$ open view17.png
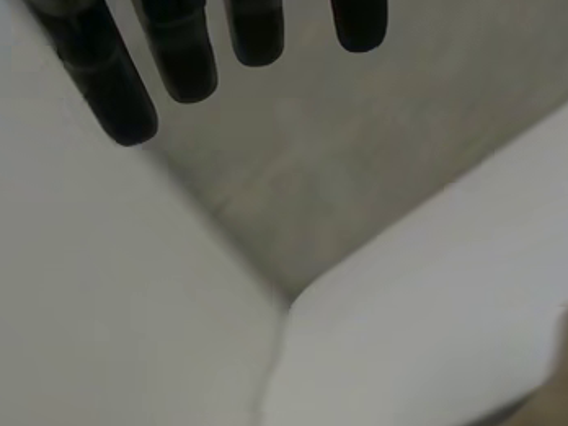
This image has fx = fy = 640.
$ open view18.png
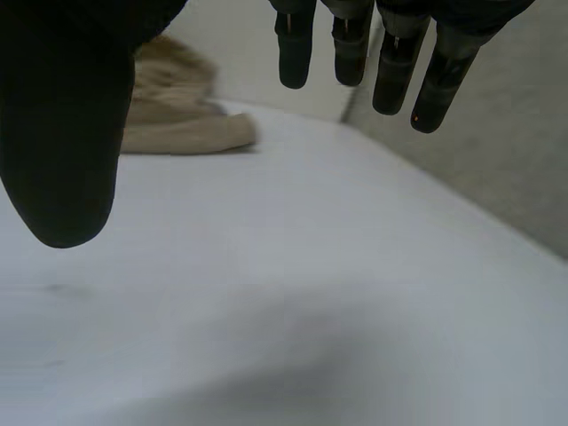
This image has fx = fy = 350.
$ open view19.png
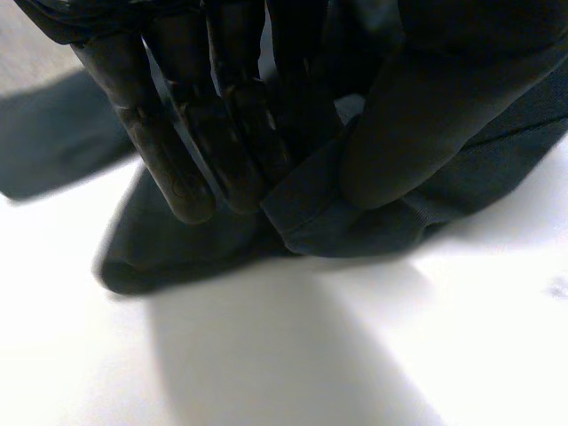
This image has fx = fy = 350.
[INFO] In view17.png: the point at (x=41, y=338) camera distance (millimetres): 446
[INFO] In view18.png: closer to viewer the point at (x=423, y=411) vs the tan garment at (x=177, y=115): point at (x=423, y=411)
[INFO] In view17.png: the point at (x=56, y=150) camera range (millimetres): 630
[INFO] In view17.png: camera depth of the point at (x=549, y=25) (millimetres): 654
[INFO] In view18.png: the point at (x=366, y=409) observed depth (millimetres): 224
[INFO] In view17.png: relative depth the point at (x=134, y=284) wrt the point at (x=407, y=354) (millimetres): 110
